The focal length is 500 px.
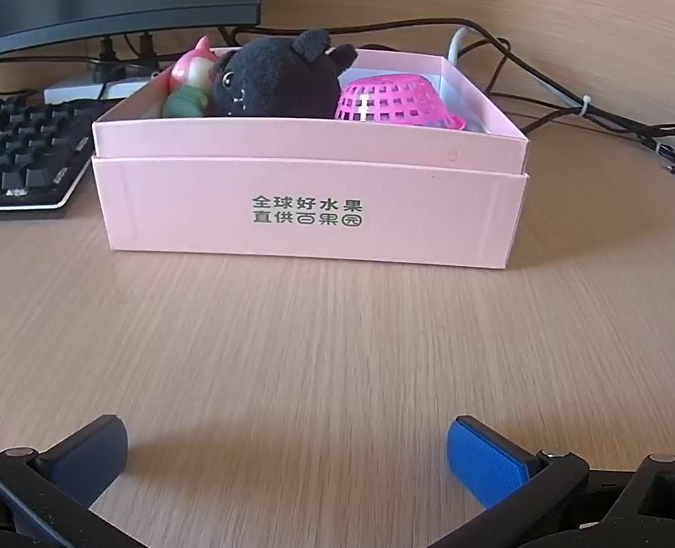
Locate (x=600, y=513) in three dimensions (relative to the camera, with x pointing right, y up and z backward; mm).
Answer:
(56, -48, -85)

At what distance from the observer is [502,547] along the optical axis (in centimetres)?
6.4

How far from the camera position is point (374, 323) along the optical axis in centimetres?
20.5

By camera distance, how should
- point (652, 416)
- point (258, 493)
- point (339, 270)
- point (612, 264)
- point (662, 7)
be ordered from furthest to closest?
point (662, 7) → point (612, 264) → point (339, 270) → point (652, 416) → point (258, 493)

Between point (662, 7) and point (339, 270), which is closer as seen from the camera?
point (339, 270)

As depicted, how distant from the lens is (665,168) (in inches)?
16.86

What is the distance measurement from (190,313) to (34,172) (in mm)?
146

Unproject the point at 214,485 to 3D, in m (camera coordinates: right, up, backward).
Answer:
(-0.036, -0.064, -0.138)

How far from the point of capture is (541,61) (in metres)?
0.453

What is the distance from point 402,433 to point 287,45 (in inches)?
8.28

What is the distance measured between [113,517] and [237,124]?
15.8 cm

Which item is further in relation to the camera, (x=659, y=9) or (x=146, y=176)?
(x=659, y=9)

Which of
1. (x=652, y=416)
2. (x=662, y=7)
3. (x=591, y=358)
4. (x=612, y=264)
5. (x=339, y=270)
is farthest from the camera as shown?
(x=662, y=7)

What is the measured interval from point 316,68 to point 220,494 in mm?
217

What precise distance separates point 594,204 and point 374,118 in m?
0.185

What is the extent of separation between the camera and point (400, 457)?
0.500 ft

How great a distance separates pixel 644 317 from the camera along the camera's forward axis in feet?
0.732

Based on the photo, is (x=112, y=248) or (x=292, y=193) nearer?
(x=292, y=193)

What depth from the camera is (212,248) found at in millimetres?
235

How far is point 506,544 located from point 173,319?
16.4 cm

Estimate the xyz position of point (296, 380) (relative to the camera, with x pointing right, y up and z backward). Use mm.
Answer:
(-15, -38, -177)

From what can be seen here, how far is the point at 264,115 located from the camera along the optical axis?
0.832 feet

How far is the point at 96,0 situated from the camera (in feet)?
1.061
